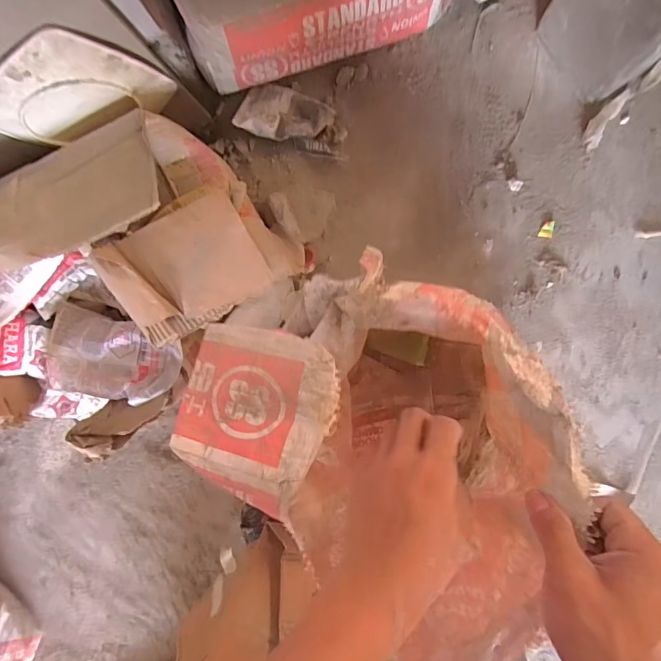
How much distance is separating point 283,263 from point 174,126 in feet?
0.764

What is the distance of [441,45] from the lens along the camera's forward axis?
72.6 centimetres

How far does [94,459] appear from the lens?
2.188 feet

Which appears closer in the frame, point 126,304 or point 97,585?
point 126,304

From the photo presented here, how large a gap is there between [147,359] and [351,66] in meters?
0.567

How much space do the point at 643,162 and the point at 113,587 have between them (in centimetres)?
118.4

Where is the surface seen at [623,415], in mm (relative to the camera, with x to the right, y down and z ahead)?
(473, 138, 729)

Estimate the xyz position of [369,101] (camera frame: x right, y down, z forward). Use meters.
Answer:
(0.062, -0.367, 0.736)

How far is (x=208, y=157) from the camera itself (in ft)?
2.106

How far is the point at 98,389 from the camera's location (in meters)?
0.700

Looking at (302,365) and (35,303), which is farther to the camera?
(35,303)

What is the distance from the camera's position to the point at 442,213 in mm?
743

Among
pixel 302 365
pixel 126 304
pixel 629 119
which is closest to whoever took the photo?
pixel 302 365

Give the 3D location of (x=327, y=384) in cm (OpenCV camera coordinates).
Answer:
(-0.3, 4.2, 35.2)

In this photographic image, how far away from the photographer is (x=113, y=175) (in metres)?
0.570

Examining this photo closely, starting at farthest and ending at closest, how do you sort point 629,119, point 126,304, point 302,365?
point 629,119 > point 126,304 > point 302,365

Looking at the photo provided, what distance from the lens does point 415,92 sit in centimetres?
73.4

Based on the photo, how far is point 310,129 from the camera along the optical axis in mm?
718

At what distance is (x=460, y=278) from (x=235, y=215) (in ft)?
1.204

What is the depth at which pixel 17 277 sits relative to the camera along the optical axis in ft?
2.278

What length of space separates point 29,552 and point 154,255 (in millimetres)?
706

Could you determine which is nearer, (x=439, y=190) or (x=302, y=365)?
(x=302, y=365)

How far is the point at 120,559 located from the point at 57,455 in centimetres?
23.1
